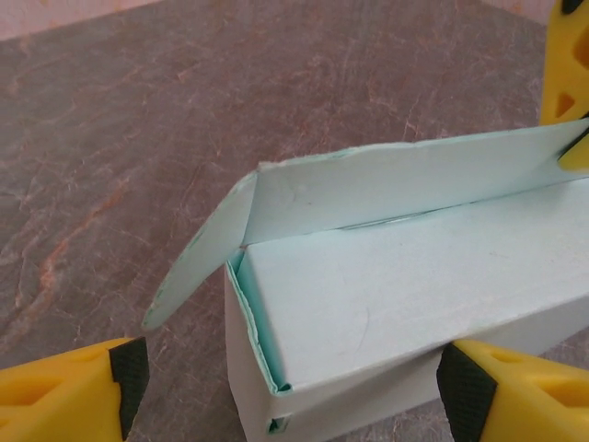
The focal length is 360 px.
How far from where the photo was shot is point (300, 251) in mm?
97

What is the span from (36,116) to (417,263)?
0.32m

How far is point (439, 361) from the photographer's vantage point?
99 mm

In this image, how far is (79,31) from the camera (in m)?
0.37

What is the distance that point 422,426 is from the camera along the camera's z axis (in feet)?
0.57

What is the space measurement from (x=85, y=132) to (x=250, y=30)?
228mm

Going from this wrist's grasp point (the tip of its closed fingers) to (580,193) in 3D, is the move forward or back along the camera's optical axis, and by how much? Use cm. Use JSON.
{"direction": "forward", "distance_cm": 3.1}

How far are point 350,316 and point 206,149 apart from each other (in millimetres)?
221

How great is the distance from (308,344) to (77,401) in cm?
4.7

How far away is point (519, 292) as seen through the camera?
0.10 metres

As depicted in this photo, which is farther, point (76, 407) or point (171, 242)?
point (171, 242)

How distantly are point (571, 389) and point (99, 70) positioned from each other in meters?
0.39

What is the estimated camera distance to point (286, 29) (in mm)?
421

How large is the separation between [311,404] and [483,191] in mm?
80

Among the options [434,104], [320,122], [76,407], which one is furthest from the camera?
[434,104]

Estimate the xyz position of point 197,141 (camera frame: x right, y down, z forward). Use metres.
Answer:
(-0.073, -0.063, 0.284)

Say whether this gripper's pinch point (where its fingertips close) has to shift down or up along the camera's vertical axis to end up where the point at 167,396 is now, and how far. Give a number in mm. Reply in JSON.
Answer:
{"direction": "down", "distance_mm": 48}

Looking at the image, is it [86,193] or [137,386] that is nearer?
[137,386]

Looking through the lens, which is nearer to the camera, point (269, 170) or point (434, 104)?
point (269, 170)

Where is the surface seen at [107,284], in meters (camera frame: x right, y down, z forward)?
(-0.103, 0.035, 0.203)

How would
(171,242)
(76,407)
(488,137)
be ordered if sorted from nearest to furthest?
(76,407) < (488,137) < (171,242)

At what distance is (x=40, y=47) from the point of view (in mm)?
348

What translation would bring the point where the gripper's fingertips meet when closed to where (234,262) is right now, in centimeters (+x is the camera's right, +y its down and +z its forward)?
(-1.6, -2.4, 0.2)

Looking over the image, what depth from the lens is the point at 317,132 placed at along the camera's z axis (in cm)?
30.5

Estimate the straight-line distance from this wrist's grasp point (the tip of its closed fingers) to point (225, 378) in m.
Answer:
0.10

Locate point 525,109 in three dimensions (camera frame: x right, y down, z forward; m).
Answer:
(0.236, -0.113, 0.360)

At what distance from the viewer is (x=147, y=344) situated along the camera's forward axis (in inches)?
7.26
